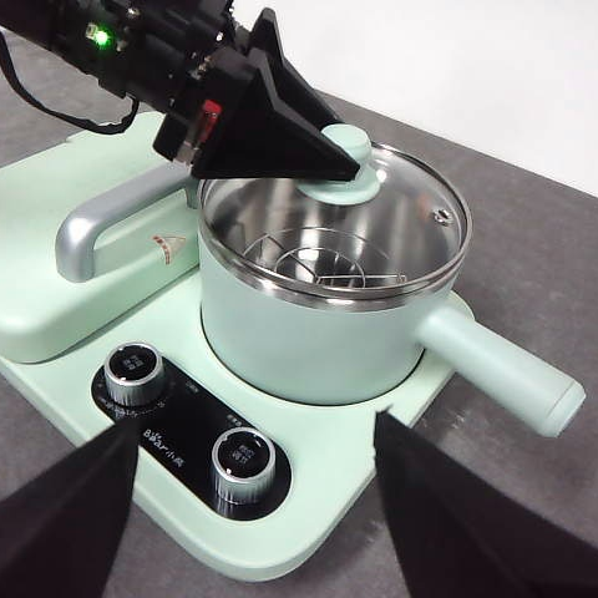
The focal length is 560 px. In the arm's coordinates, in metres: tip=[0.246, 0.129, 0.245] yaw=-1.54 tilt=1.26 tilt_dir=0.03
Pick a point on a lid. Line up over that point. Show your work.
Lid: at (335, 248)
Going straight down, the gripper lands: below the image
Error right in the image ≈ 0.054 m
Error up in the image ≈ 0.231 m
Image right, in the arm's axes = (cos(yaw), sin(yaw)) = (cos(-1.54), sin(-1.54)) = (0.031, -1.000)
Image up, in the arm's axes = (-sin(yaw), cos(yaw)) = (1.000, 0.031)
Move = error right × image right + error up × image up = 0.054 × (0.031, -1.000) + 0.231 × (1.000, 0.031) = (0.233, -0.047) m
Goal = tip + move = (0.246, 0.129) + (0.233, -0.047) = (0.479, 0.082) m
Length of the move = √(0.233² + (-0.047)²) = 0.238 m
Lined up to begin with (within 0.02 m)? 0.238 ≥ 0.02, so no
